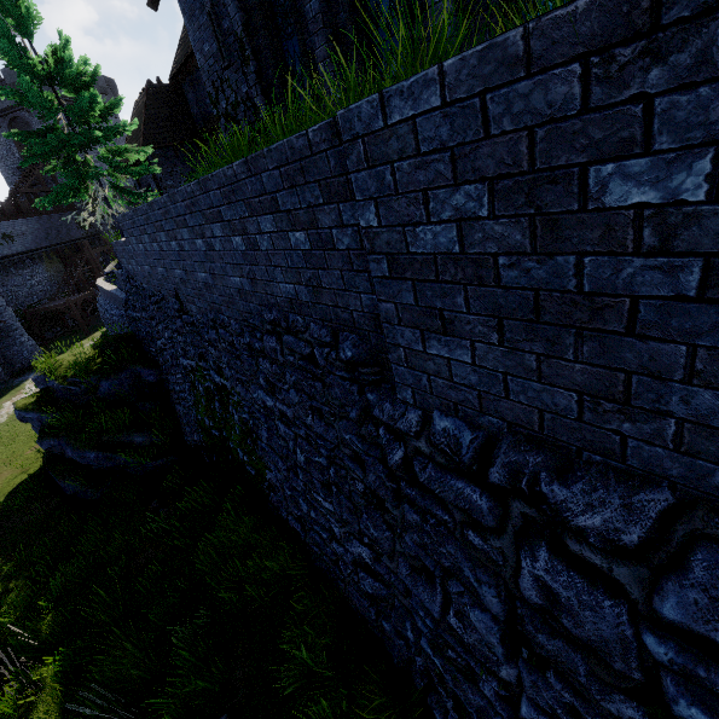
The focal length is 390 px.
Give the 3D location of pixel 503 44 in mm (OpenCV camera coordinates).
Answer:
(606, -1332, 1615)

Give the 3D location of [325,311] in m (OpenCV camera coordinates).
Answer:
(-0.35, -0.50, 3.94)

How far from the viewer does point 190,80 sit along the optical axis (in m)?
19.0

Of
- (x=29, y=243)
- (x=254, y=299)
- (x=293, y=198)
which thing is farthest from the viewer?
(x=29, y=243)

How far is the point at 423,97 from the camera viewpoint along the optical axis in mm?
1988

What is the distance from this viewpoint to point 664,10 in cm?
124

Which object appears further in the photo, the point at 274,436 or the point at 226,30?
the point at 226,30

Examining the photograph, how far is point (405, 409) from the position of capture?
341cm

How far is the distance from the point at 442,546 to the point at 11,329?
3642cm

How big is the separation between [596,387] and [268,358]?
4.27 meters

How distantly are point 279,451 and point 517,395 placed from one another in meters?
4.53

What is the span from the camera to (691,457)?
1812 millimetres

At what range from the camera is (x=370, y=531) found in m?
4.47

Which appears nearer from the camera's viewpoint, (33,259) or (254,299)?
(254,299)

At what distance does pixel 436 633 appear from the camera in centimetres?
393

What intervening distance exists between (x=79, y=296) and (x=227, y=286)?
33.9 m

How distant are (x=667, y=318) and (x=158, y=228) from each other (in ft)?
26.5

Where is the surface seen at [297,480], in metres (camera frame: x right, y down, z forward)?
(-0.93, 1.81, 5.83)

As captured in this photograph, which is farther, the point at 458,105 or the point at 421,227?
the point at 421,227

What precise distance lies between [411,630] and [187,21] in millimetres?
16373

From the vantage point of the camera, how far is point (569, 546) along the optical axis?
2.33 meters

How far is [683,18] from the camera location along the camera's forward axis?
122 centimetres

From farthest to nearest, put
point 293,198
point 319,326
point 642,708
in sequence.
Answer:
point 319,326, point 293,198, point 642,708
